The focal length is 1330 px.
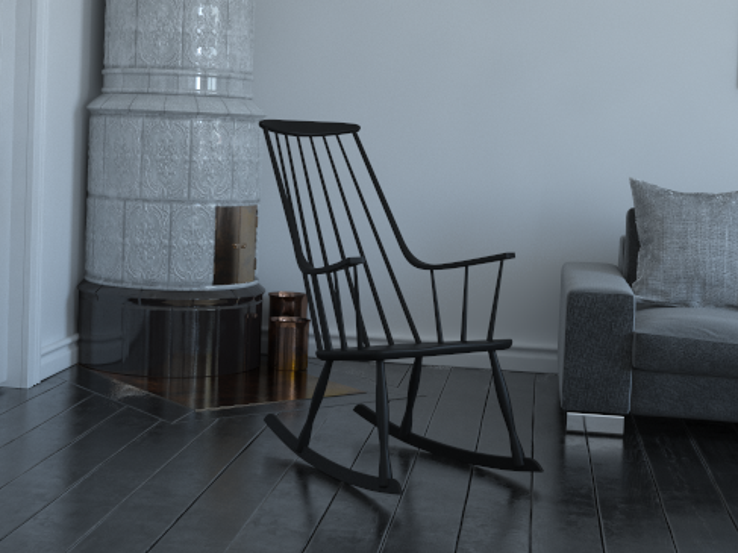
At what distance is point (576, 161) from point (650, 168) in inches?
11.8

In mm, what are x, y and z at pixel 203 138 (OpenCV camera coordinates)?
(-636, -532, 5093)

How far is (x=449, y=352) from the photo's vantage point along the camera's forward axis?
371 cm

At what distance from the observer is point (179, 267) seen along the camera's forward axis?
5120mm

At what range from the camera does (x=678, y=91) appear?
5.46 m

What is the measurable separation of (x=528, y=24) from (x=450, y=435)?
1.96m

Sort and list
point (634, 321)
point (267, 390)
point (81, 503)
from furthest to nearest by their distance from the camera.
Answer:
point (267, 390)
point (634, 321)
point (81, 503)

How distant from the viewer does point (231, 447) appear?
13.4 feet

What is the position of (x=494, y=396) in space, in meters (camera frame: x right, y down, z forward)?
(0.47, 0.45, 5.09)

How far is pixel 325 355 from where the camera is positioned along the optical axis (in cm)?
382

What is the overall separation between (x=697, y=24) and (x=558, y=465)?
87.8 inches

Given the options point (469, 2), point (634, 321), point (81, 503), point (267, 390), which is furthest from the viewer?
point (469, 2)

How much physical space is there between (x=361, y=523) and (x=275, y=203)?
2560 millimetres

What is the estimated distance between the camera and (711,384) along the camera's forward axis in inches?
174

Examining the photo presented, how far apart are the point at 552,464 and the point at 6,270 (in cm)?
206

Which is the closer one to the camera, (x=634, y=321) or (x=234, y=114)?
(x=634, y=321)

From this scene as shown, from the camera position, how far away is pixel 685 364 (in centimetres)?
439

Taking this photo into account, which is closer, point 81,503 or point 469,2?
point 81,503

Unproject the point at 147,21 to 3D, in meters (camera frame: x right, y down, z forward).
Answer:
(-0.85, -0.98, 5.07)

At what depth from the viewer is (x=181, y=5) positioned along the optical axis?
16.6ft

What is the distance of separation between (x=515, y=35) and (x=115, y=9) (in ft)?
5.39

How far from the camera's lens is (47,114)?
4.90 meters

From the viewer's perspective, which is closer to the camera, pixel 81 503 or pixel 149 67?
pixel 81 503
